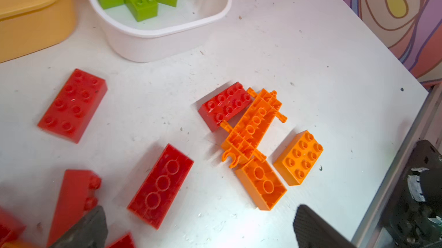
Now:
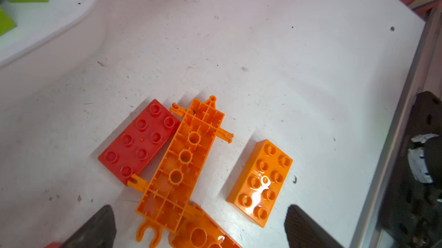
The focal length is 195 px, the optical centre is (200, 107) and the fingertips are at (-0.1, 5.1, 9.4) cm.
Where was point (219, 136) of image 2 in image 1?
[277, 116]
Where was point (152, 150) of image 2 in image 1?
[235, 110]
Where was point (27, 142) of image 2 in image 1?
[155, 85]
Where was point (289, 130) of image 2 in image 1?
[319, 134]
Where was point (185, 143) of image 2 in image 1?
[256, 112]
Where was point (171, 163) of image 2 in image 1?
[246, 121]
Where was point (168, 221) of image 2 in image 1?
[245, 152]
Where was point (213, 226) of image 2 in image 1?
[269, 169]
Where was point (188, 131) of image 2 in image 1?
[258, 106]
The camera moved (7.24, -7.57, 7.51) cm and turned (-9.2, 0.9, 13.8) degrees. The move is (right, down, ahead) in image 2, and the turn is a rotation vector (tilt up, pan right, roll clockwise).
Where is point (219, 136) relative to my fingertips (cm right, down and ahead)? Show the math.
Same point in image 1: (277, 116)
Lens distortion: small
Without the rotation = (277, 116) rotated by (9.2, -0.9, -13.8) degrees = (271, 66)
Shift in y = 66 - 136 = -70 px
Pixels from centre = 66 - 107 = -41 px
Depth = (focal length · move down - pixels from centre · move ahead) / shift = (195 · (-7.57) - (-41) · 7.51) / (-70) = (-1476.15 - (-307.91)) / (-70) = -1168.24 / (-70) = 16.7 cm
Right of the camera ≈ 1.7 cm
Down from the camera ≈ 2.3 cm
Offset = (right, down, depth) - fingertips = (1.7, 2.3, 16.7) - (-0.1, 5.1, 9.4) = (1.8, -2.8, 7.3) cm
Is that point where the fingertips would close? no
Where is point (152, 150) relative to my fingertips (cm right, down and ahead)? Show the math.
Same point in image 1: (235, 110)
Lens distortion: small
Without the rotation = (235, 110) rotated by (9.2, -0.9, -13.8) degrees = (228, 71)
Shift in y = 71 - 150 = -79 px
Pixels from centre = 71 - 107 = -36 px
Depth = (focal length · move down - pixels from centre · move ahead) / shift = (195 · (-7.57) - (-36) · 7.51) / (-79) = (-1476.15 - (-270.36)) / (-79) = -1205.79 / (-79) = 15.3 cm
Right of the camera ≈ -3.8 cm
Down from the camera ≈ 3.2 cm
Offset = (right, down, depth) - fingertips = (-3.8, 3.2, 15.3) - (-0.1, 5.1, 9.4) = (-3.7, -1.9, 5.9) cm
Is that point where the fingertips would close? no
